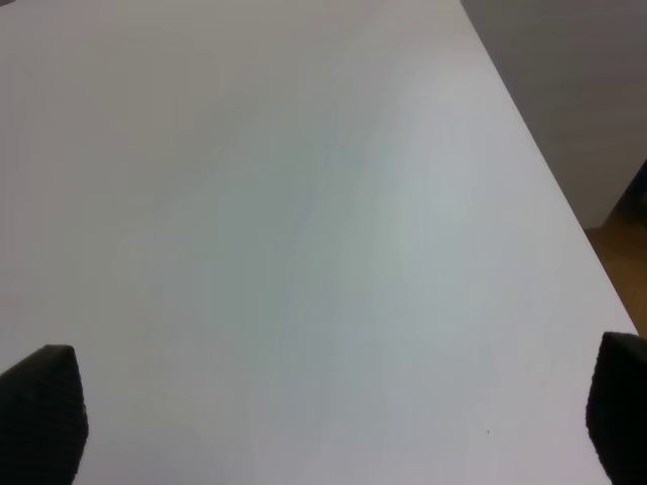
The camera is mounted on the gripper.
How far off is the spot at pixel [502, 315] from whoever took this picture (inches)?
Approximately 13.7 in.

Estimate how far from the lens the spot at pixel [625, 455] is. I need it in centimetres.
Approximately 11.2 cm.

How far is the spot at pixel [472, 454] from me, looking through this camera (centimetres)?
Approximately 29.4 cm.

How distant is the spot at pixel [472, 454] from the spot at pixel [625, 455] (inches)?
Approximately 7.6 in.

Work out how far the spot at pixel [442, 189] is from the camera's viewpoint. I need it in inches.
Approximately 16.2 in.

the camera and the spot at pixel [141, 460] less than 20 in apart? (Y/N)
Y.

